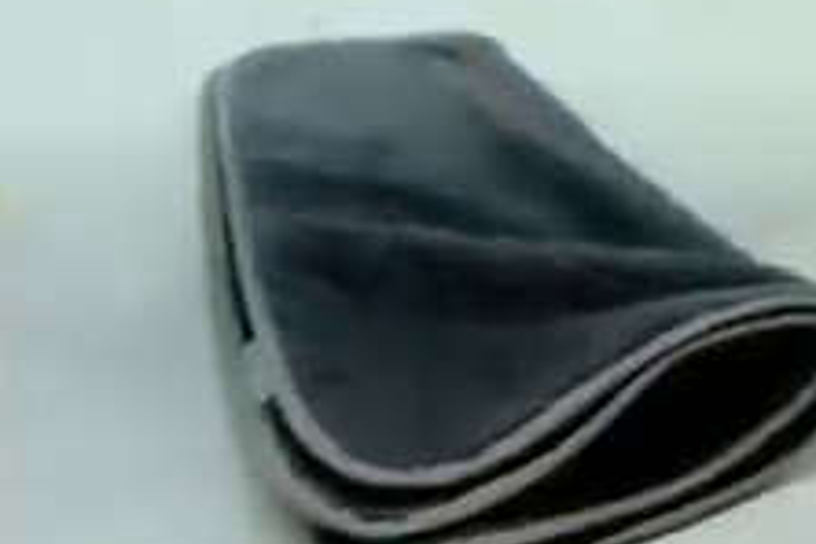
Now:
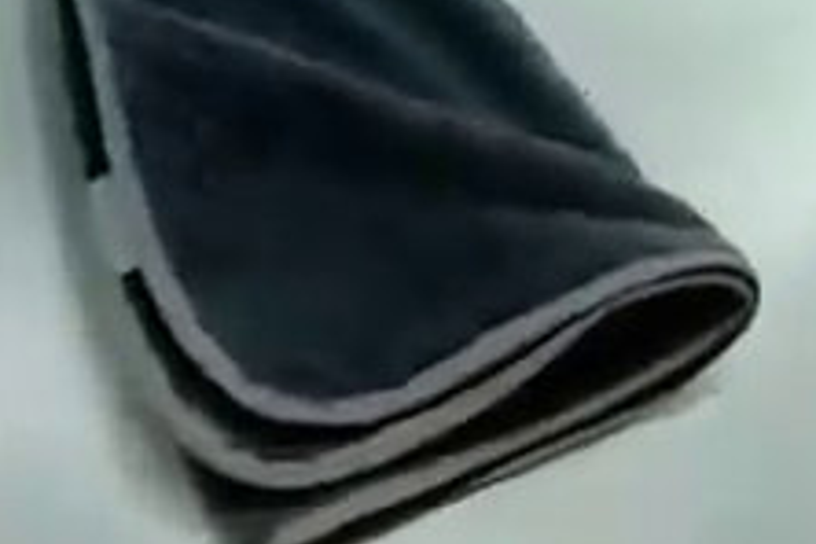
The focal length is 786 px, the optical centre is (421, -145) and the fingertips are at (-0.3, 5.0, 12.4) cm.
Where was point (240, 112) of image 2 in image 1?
[364, 279]
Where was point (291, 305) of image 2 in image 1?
[394, 402]
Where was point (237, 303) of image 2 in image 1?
[347, 404]
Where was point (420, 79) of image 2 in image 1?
[526, 227]
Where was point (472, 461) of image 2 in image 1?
[572, 523]
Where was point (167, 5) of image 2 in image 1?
[304, 215]
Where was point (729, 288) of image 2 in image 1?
out of view
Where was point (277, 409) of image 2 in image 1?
[374, 477]
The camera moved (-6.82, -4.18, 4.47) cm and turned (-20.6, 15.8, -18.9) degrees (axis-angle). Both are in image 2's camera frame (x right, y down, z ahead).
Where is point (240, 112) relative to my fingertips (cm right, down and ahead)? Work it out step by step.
Same point in image 1: (364, 279)
Lens distortion: too large to triangulate
Depth: about 20.1 cm
Right of the camera: about -4.9 cm
Down from the camera: about 6.9 cm
Offset = (right, down, depth) - fingertips = (-4.9, 6.9, 20.1) - (-0.3, 5.0, 12.4) = (-4.6, 1.9, 7.7) cm
If I closed now, would that point be between the fingertips? no
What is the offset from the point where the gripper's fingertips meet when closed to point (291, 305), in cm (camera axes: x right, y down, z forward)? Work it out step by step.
Same point in image 1: (394, 402)
Lens distortion: too large to triangulate
Depth: about 16.1 cm
Right of the camera: about -3.1 cm
Down from the camera: about 10.6 cm
Offset = (right, down, depth) - fingertips = (-3.1, 10.6, 16.1) - (-0.3, 5.0, 12.4) = (-2.8, 5.6, 3.7) cm
If I closed now, would that point be between the fingertips? no
